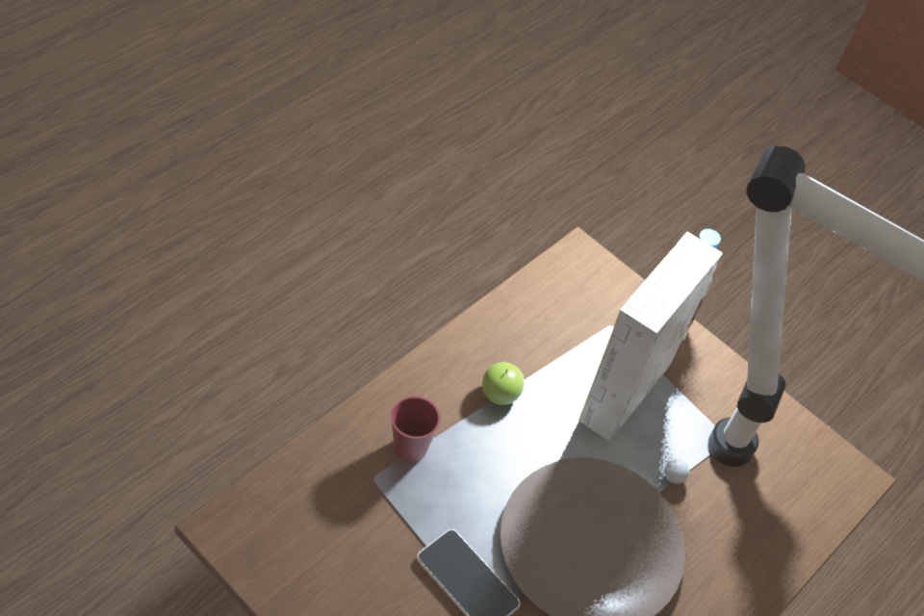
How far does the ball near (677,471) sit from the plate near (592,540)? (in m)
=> 0.16 m
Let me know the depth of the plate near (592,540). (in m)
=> 1.62 m
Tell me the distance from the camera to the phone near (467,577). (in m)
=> 1.56 m
